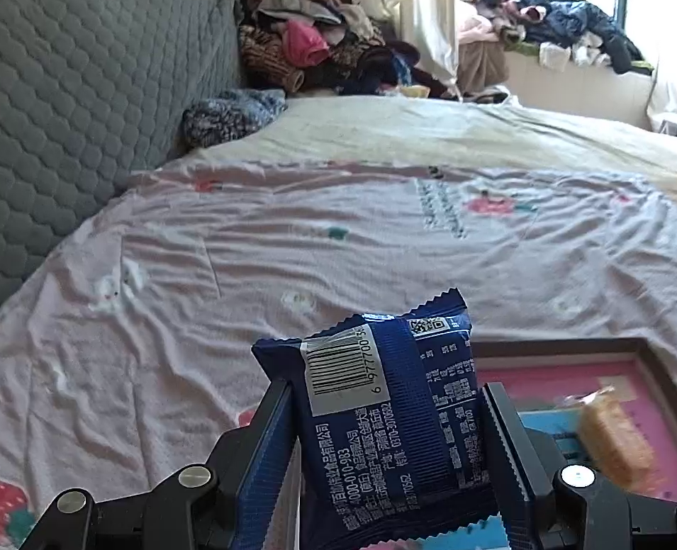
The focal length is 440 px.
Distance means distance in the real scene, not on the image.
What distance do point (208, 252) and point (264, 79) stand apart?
1.198 metres

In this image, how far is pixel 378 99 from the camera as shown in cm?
141.5

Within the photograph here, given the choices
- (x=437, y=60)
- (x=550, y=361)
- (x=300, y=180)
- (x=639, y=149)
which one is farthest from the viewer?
(x=437, y=60)

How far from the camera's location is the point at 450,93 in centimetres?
194.2

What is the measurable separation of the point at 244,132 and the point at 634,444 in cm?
106.5

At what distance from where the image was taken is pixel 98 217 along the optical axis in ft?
1.999

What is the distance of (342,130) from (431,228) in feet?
2.010

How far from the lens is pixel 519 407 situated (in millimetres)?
323

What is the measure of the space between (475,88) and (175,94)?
5.886 feet

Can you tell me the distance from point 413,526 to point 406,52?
2.168m

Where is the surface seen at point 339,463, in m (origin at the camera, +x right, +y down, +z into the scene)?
(-0.001, 0.050, 0.109)

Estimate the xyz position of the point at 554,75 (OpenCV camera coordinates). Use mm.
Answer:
(1307, -1260, 2286)

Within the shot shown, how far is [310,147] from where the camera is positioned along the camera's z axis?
0.945m

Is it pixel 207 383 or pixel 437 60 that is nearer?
pixel 207 383

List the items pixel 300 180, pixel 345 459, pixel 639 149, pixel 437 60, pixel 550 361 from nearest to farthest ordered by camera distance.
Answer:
pixel 345 459 → pixel 550 361 → pixel 300 180 → pixel 639 149 → pixel 437 60

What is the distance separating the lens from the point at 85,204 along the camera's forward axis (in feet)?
2.321

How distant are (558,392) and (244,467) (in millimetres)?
328

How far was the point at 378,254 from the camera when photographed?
1.678ft

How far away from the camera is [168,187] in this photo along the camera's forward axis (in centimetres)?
70.0

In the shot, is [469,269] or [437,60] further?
[437,60]

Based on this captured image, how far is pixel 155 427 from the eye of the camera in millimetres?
321

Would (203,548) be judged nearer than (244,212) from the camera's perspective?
Yes

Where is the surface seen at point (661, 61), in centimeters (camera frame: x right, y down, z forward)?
(210.0, -146.2, 207.5)
